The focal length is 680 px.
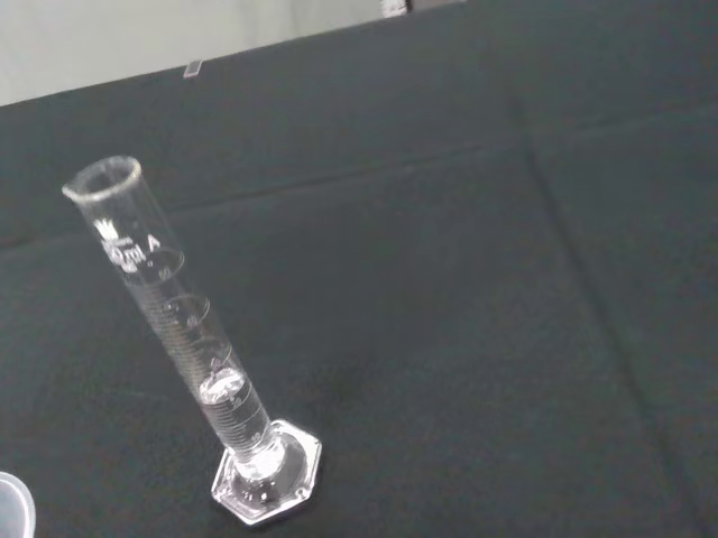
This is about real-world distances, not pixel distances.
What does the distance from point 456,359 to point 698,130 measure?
11.09 inches

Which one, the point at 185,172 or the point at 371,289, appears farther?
the point at 185,172

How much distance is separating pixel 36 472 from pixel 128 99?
0.522m

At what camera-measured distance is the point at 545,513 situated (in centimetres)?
32.3

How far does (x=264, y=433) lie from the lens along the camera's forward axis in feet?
1.129

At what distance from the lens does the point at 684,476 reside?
0.322 m

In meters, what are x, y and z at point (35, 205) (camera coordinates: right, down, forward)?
(-0.313, -0.062, 0.663)

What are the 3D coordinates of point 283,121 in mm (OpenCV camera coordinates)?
(-79, -149, 687)

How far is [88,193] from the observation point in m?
0.251

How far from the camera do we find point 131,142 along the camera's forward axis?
2.371ft

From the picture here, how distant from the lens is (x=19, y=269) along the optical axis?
583mm

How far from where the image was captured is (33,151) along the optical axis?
0.756m

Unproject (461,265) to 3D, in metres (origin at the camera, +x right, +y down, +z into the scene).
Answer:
(0.068, -0.003, 0.467)

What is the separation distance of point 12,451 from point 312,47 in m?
0.559

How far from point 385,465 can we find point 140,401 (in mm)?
170

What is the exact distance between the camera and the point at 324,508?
350 millimetres

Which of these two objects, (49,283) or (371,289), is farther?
(49,283)

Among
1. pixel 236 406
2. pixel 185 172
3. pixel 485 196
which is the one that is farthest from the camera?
pixel 185 172

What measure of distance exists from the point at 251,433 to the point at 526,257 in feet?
0.735

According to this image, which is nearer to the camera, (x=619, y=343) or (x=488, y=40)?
(x=619, y=343)

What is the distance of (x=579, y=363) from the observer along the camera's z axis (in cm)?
38.4

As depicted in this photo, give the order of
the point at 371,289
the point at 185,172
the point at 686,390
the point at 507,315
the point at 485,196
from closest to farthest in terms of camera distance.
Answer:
1. the point at 686,390
2. the point at 507,315
3. the point at 371,289
4. the point at 485,196
5. the point at 185,172

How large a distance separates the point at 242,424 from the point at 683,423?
217mm
